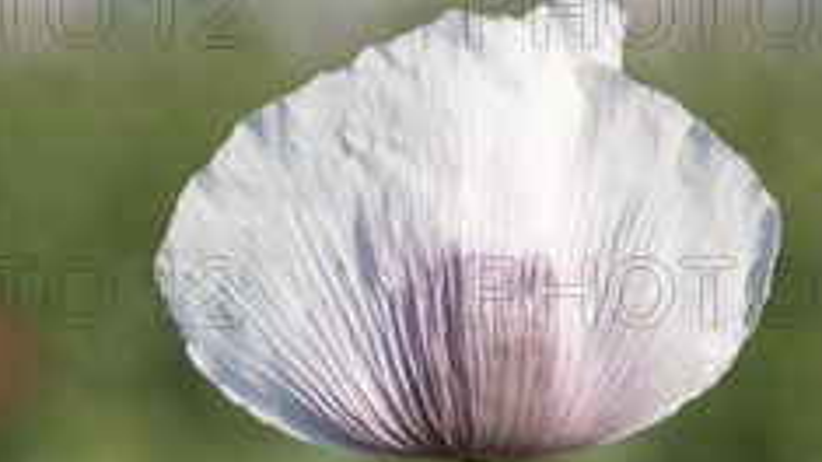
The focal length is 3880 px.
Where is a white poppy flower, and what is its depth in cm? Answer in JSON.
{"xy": [470, 243], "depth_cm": 52.2}
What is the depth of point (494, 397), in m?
0.520
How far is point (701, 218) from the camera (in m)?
0.513
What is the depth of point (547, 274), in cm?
52.2
